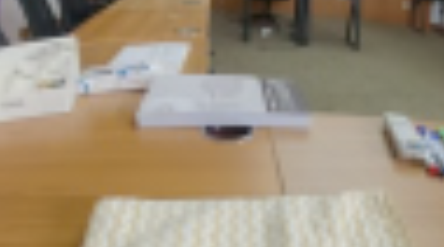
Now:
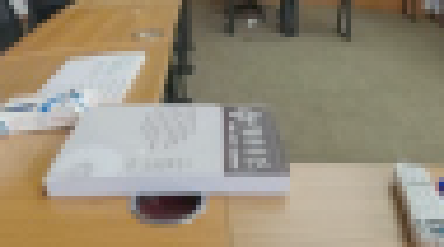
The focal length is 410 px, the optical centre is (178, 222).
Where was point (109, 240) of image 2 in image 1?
[190, 149]
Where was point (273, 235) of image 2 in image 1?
[302, 149]
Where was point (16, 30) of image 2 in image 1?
[53, 28]
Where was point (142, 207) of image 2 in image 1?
[209, 134]
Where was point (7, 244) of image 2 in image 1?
[112, 153]
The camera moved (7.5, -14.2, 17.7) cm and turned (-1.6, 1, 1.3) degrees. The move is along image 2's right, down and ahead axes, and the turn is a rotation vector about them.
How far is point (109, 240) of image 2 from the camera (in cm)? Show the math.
In image 1: (190, 149)
Lens distortion: small
Without the rotation = (190, 149) rotated by (1.6, -1, -1.3) degrees = (181, 137)
Disparity in y = 137 − 240 = -103 px
Pixels from centre = 137 − 222 = -85 px
Depth = (focal length × move down − pixels from centre × move ahead) ÷ disparity = (410 × (-14.2) − (-85) × 17.7) ÷ (-103) = (-5822 − (-1504.5)) ÷ (-103) = -4317.5 ÷ (-103) = 41.9 cm
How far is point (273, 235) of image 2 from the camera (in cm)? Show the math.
In image 1: (302, 149)
Lens distortion: too large to triangulate
Estimated depth ≈ 40.4 cm
